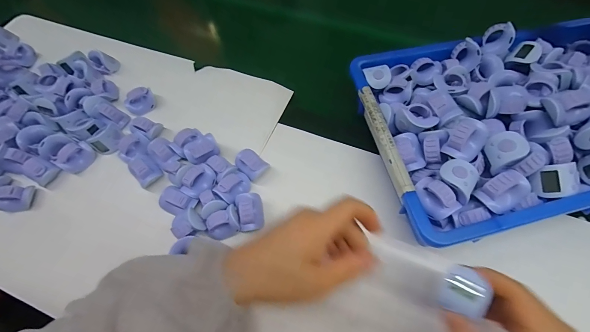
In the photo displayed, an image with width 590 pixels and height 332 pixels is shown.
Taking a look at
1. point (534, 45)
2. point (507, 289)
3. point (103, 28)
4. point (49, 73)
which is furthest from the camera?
point (103, 28)

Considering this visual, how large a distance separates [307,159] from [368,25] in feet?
4.50

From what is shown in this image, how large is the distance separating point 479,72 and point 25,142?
59.1cm

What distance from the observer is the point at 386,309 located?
304 mm

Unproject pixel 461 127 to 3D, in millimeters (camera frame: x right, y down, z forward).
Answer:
(160, -37, 277)

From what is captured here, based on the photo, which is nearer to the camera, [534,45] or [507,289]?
[507,289]

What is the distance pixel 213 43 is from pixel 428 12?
1125 millimetres

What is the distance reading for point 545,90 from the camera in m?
0.31

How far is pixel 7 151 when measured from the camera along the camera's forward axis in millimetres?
364

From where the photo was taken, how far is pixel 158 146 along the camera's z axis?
0.36 metres

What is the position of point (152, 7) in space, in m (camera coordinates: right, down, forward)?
(-0.610, -0.682, 1.247)

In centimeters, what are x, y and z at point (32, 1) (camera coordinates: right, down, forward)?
(-67.5, -42.3, 75.2)

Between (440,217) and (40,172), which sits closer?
(440,217)

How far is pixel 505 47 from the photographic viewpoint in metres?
0.36

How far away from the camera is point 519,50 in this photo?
0.35 metres

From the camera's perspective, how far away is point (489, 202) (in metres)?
0.26

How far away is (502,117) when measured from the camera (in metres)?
0.32

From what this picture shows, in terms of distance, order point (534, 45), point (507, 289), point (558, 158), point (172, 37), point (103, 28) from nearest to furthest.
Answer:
point (507, 289), point (558, 158), point (534, 45), point (103, 28), point (172, 37)

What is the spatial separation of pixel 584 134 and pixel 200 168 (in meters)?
0.40

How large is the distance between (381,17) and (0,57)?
1508 mm

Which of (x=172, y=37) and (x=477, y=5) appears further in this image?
(x=172, y=37)

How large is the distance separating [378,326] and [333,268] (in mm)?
128

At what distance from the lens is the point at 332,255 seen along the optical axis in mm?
225
